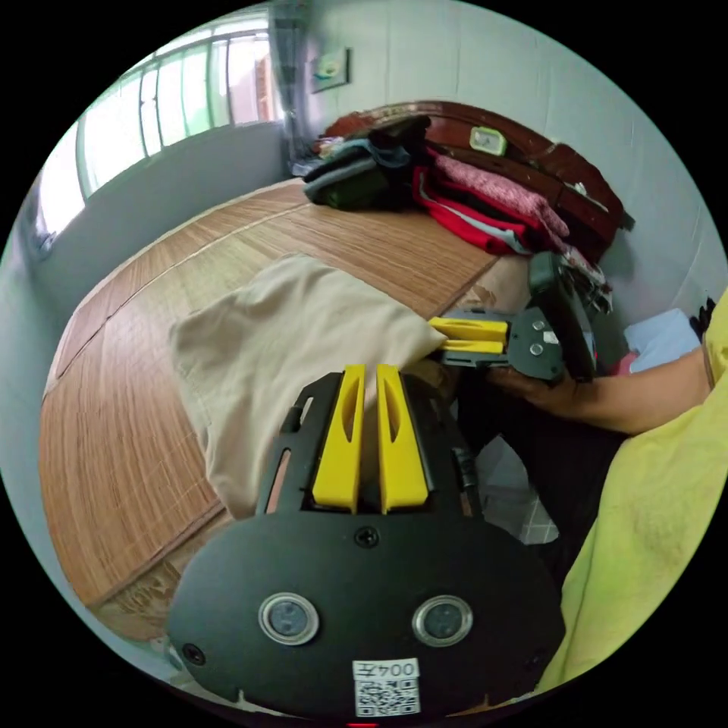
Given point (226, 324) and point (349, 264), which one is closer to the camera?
point (226, 324)

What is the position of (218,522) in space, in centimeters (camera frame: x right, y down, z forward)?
(-21.4, 22.0, 21.8)

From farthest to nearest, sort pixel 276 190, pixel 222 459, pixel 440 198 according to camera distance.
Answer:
1. pixel 276 190
2. pixel 440 198
3. pixel 222 459

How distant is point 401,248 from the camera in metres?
0.609

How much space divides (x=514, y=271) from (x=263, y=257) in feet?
2.787

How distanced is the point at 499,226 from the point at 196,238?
138.7 cm

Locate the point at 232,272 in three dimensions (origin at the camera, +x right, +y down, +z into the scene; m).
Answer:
(-0.409, -0.301, 0.539)

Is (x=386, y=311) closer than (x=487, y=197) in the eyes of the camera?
Yes

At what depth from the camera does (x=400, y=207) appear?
87.2 centimetres

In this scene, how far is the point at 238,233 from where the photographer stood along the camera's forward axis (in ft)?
2.362

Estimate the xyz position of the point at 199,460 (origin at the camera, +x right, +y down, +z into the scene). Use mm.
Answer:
(-270, 145, 267)

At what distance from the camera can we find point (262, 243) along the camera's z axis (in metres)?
0.637

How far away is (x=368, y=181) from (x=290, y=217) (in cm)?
39.4

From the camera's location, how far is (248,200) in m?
1.078

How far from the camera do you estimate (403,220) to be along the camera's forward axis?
0.764 m

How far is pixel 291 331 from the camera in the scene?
352 mm

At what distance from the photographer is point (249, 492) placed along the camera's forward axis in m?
0.215

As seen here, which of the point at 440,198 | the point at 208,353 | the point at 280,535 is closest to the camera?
the point at 280,535

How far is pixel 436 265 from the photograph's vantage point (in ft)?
1.833

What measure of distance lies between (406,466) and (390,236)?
0.773m

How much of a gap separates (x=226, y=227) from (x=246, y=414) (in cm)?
106.0

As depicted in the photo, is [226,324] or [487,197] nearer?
[226,324]

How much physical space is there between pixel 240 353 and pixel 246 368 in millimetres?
36
